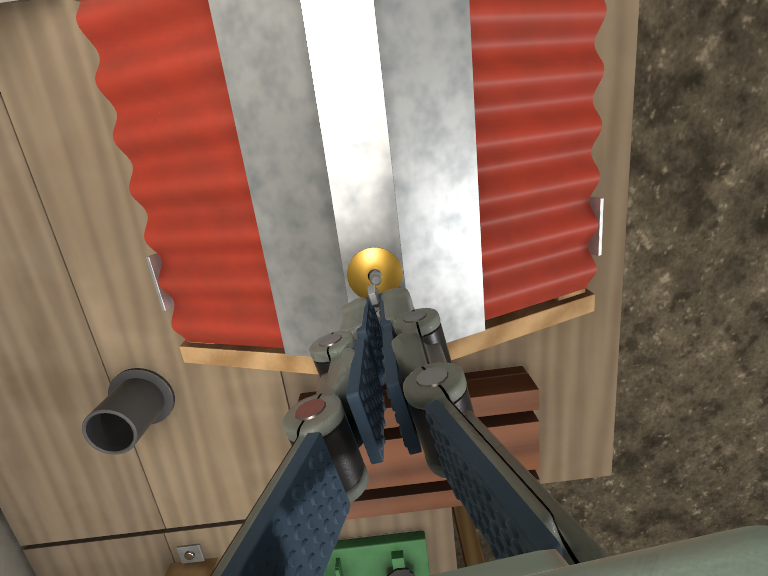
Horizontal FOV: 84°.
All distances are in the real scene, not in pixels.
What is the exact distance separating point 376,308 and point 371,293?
0.015m

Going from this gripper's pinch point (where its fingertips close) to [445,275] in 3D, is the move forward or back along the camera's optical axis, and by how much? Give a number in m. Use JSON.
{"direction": "forward", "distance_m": 0.082}

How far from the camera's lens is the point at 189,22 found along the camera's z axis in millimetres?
230

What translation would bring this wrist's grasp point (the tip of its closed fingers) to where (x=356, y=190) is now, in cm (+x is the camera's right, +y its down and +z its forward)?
(-1.3, -6.7, 3.9)

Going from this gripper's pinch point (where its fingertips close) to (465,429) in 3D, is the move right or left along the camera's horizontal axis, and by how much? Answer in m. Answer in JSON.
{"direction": "right", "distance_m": 0.017}

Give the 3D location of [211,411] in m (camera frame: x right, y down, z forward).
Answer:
(-0.156, 0.111, 0.388)

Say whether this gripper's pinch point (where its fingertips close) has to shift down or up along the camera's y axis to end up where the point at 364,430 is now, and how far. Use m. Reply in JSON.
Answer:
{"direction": "down", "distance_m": 0.019}

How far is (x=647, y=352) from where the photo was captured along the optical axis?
4.150ft

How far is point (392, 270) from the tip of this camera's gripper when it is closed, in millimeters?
54

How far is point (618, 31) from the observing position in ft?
0.978

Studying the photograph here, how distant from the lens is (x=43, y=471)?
0.404 m

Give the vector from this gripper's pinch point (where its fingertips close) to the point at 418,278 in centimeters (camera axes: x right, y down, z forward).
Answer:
(2.0, -2.5, 7.6)

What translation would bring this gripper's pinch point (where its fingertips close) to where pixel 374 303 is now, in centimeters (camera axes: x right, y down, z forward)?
(-0.3, -1.3, 0.8)

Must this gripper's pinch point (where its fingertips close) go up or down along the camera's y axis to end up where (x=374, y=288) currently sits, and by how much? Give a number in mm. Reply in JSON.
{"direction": "up", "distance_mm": 20}

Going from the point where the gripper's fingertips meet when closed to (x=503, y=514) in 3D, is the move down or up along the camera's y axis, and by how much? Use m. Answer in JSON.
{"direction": "down", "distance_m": 0.017}

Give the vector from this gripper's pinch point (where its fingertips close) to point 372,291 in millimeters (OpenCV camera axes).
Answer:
(-4, -18, 7)

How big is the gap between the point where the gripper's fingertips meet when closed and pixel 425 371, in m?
0.059

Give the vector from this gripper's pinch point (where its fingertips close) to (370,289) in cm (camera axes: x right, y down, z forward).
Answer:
(-0.5, -1.9, 0.9)
